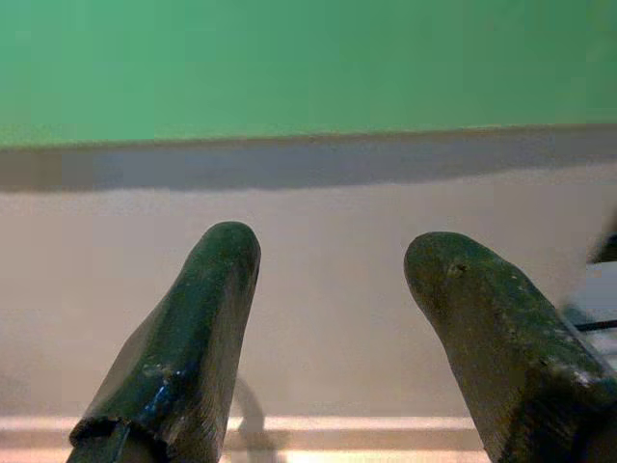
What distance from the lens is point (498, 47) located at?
0.816 feet

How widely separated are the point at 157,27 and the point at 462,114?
21.7 cm

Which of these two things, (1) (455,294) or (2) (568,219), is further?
(2) (568,219)

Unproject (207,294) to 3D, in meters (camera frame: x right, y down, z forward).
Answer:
(-0.017, 0.012, 0.067)

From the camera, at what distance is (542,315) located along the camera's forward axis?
0.203 feet

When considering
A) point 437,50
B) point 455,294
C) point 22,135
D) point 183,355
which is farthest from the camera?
point 22,135

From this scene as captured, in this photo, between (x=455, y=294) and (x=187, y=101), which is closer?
(x=455, y=294)

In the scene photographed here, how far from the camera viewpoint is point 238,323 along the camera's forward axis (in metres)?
0.081

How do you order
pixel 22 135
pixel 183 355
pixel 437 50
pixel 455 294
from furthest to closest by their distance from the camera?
pixel 22 135 → pixel 437 50 → pixel 455 294 → pixel 183 355

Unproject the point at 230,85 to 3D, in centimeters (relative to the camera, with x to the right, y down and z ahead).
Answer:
(-5.4, -9.9, 27.1)

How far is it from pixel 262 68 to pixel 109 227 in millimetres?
222

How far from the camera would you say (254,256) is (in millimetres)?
98

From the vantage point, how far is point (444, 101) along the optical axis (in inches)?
10.74

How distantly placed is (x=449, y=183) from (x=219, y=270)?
0.942 ft

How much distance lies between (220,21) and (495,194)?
0.833ft

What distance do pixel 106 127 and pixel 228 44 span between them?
119mm

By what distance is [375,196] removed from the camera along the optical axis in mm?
334

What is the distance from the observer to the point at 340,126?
0.289m

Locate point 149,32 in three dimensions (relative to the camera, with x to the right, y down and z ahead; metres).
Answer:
(-0.103, -0.127, 0.251)

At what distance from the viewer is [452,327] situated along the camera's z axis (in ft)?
0.269

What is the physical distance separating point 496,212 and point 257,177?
8.38 inches

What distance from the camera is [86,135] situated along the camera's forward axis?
0.301 m
